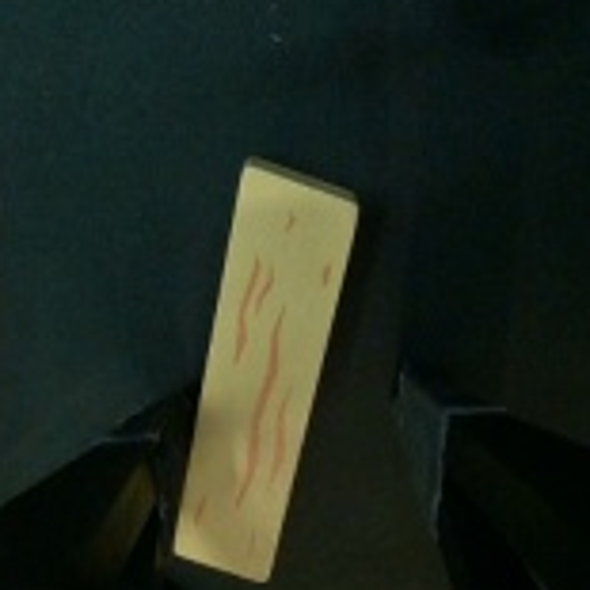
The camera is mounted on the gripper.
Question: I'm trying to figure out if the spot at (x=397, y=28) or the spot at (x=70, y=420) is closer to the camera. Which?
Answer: The spot at (x=397, y=28).

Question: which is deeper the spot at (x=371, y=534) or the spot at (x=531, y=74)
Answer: The spot at (x=371, y=534).

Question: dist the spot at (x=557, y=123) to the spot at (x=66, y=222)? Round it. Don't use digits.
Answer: Ten centimetres.

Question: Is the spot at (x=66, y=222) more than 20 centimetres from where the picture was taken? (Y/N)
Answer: N.

